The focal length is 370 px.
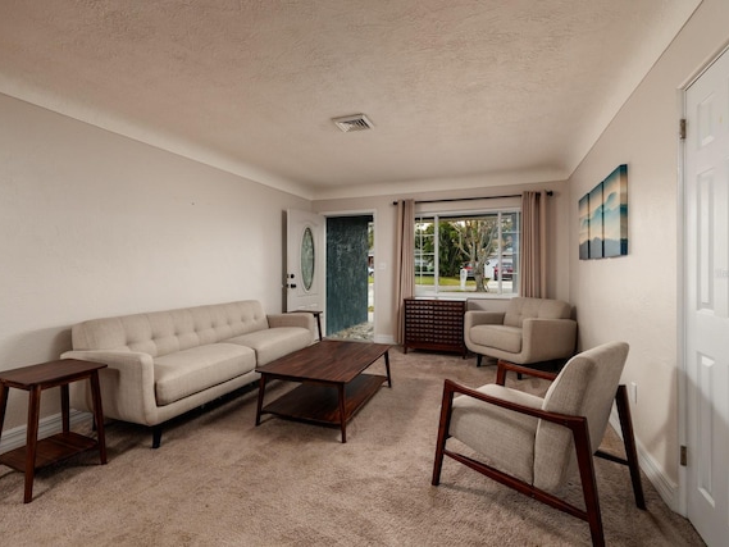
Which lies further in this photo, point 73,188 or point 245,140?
point 245,140

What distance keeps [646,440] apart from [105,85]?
399 cm

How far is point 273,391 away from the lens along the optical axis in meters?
3.45

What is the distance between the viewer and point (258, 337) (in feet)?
11.7

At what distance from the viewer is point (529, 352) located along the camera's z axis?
3747 mm

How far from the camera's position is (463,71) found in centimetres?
236

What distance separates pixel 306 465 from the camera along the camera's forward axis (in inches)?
84.1

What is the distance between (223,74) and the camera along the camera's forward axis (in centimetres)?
237

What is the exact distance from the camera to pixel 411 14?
71.9 inches

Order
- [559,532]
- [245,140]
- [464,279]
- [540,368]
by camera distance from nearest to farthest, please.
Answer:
[559,532] → [245,140] → [540,368] → [464,279]

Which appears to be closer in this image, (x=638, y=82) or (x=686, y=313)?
(x=686, y=313)

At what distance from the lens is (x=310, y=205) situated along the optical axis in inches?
235

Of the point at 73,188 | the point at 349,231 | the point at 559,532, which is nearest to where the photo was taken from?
the point at 559,532

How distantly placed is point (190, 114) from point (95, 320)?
175 centimetres

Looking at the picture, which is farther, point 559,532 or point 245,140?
point 245,140

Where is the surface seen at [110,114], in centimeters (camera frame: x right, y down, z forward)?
(-202, -126, 288)

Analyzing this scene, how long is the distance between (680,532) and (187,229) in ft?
13.3

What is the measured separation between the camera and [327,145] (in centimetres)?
377

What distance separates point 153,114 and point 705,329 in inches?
146

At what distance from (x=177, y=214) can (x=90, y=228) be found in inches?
33.9

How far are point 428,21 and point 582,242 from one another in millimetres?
2622

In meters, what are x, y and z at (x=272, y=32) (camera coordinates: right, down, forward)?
(-0.49, -1.28, 1.95)

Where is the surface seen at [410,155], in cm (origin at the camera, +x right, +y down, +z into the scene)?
(51, -132, 415)
